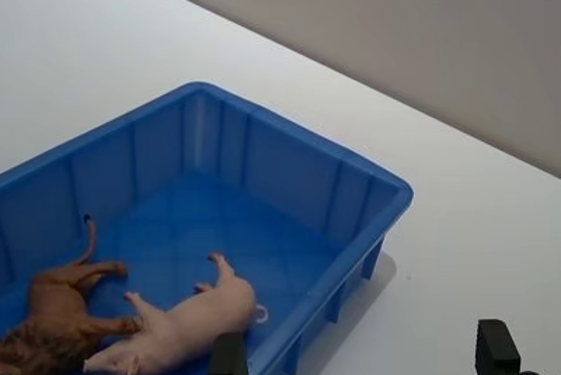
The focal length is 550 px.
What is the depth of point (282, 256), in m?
0.377
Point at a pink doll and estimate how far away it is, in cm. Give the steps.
Location: (187, 332)
Edge pixels: (94, 373), (240, 276)
Apparent size = sqrt((240 - 94)^2 + (373 - 276)^2) = 175 px
Actual size: about 8.9 cm
Depth = focal length * actual size / apparent size = 550 * 8.9 / 175 = 28.0 cm
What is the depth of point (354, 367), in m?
0.326
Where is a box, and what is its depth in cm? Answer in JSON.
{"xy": [307, 152], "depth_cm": 36.8}
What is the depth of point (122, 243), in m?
0.354
